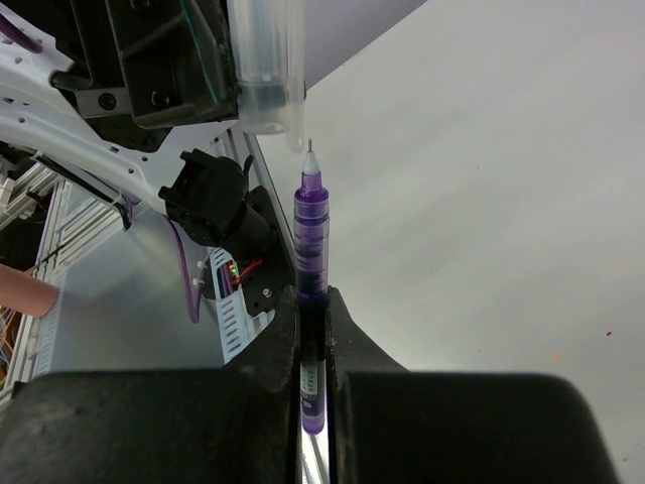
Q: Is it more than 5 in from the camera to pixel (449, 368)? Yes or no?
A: yes
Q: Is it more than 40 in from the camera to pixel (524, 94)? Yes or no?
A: no
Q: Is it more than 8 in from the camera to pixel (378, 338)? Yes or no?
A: yes
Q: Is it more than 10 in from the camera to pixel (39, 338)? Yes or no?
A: yes
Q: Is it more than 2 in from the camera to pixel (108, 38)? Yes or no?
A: yes
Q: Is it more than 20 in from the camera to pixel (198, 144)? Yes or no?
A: yes
